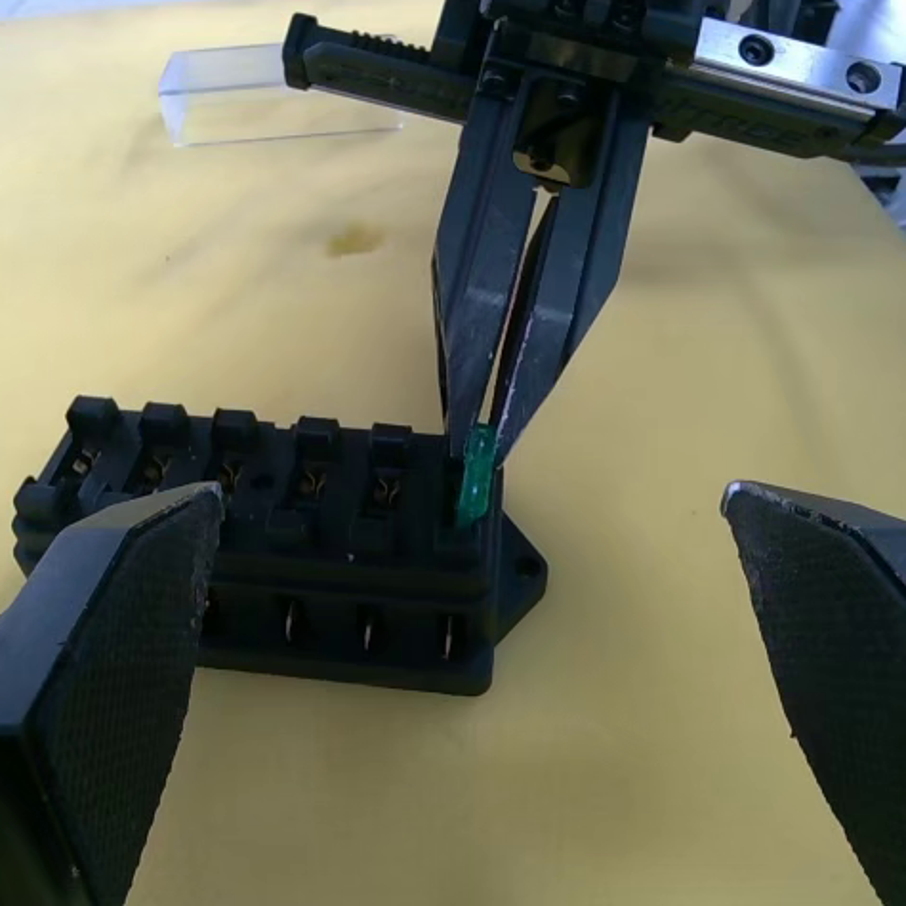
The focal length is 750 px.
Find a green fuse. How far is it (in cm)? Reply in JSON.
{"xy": [481, 447], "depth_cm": 13.3}
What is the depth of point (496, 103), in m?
0.147
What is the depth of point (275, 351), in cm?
20.5
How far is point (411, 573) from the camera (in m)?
0.130
